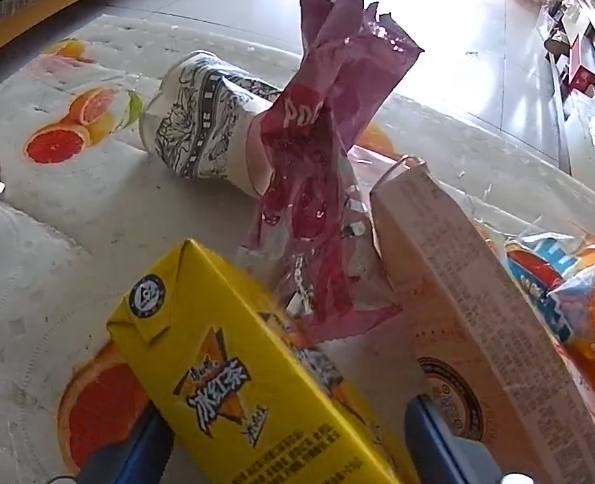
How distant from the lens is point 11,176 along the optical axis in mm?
197

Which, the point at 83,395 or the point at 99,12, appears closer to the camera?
the point at 83,395

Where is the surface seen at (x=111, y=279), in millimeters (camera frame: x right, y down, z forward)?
(-80, 14, 170)

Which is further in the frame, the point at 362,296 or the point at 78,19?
the point at 78,19

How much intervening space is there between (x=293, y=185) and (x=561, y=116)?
4.287 ft

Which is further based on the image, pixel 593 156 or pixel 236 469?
pixel 593 156

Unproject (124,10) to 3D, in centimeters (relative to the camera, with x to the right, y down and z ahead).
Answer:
(-60.1, -84.3, 125.4)

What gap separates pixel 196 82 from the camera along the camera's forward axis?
0.196m

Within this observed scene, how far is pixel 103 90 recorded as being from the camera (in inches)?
9.72

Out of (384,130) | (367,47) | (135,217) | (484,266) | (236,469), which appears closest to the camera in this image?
(236,469)

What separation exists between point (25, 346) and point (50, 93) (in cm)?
18.7

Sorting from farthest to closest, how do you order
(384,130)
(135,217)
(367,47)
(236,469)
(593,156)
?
(593,156) > (384,130) > (135,217) > (367,47) > (236,469)

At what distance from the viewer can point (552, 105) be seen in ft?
4.260

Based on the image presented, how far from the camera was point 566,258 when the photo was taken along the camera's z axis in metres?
0.168

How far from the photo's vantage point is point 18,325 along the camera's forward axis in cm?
15.0

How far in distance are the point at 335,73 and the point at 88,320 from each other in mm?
137

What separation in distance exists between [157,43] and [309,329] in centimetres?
25.8

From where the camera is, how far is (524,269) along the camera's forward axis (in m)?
0.168

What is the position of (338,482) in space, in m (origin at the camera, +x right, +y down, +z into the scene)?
(0.009, 0.051, 0.080)

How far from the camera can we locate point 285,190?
0.548 ft

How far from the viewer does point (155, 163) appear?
0.212 metres

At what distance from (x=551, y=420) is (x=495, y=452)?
0.089 ft

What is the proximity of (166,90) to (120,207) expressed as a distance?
2.67 inches
